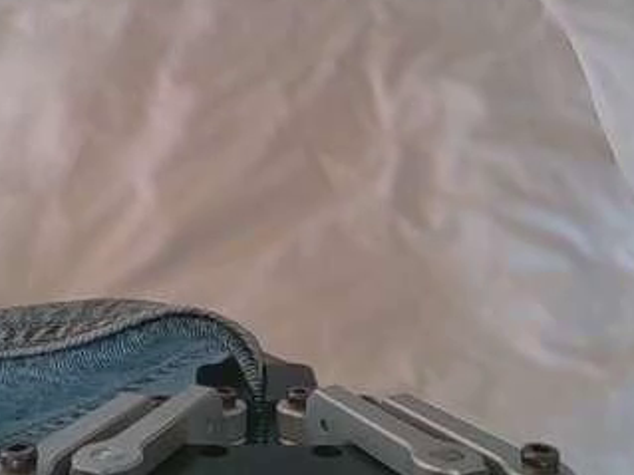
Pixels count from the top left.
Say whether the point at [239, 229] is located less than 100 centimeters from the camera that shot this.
Yes

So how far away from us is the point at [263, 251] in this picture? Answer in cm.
77.3 centimeters

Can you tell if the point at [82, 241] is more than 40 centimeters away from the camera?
Yes

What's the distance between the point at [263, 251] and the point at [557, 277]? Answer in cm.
26.9 centimeters

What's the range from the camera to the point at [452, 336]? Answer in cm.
68.4 centimeters

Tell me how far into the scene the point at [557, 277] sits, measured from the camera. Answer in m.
0.713 meters

